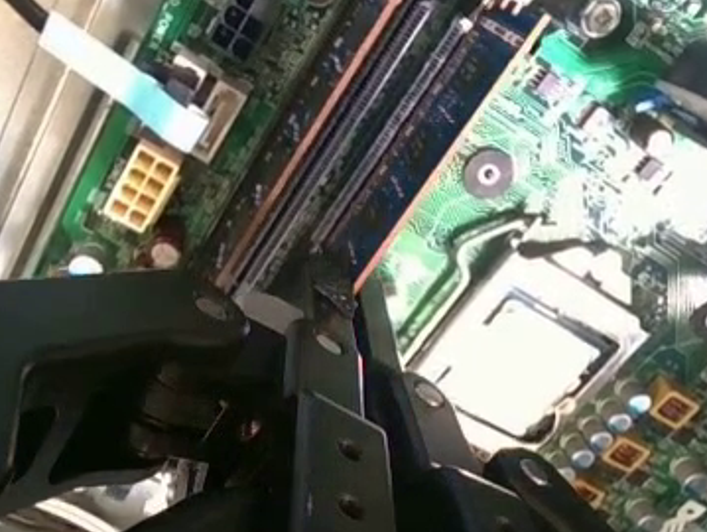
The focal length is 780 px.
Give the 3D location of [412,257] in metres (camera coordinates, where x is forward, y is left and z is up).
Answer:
(0.194, -0.014, 0.002)

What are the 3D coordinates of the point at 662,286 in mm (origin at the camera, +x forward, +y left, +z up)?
(203, -78, -6)

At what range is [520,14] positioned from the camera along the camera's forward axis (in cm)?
15.6

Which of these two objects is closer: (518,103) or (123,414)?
(123,414)

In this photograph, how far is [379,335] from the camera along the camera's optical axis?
14.2 cm

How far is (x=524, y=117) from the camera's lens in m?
0.180

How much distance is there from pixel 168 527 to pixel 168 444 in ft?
0.099

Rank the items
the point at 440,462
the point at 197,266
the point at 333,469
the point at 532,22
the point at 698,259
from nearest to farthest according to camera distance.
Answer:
the point at 333,469 < the point at 440,462 < the point at 532,22 < the point at 197,266 < the point at 698,259

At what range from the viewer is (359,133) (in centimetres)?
16.8

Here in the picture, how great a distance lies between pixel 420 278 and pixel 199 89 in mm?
70

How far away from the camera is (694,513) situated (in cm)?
24.0

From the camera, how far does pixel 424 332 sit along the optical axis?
201mm

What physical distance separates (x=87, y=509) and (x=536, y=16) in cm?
18.5

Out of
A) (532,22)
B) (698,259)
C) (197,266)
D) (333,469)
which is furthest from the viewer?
(698,259)

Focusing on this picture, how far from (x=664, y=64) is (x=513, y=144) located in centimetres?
3.5

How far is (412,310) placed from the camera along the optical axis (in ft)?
0.656

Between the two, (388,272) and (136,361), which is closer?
(136,361)

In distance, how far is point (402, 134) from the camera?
0.166 m

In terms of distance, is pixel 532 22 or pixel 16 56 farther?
pixel 16 56

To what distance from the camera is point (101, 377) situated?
0.093 m

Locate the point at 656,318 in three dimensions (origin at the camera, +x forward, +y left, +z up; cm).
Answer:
(20.7, -7.9, -1.4)

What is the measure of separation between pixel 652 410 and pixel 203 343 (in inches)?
5.98

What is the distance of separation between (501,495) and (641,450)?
135mm
